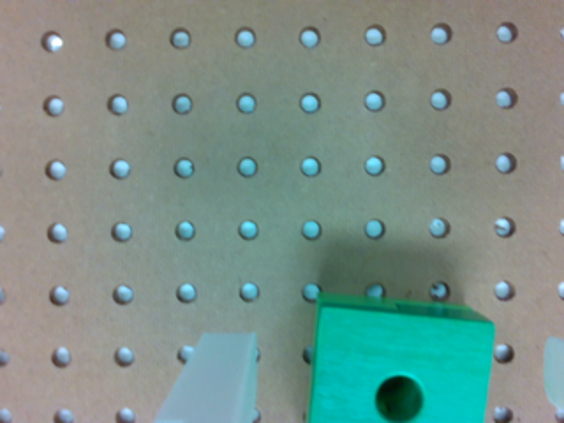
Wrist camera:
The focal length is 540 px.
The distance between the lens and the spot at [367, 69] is 212 millimetres.
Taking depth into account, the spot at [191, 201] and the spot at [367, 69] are 87 millimetres apart.
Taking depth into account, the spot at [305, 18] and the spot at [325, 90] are 29 millimetres apart.
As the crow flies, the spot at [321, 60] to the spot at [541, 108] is 87 millimetres.
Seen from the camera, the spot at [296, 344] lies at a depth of 217 millimetres.
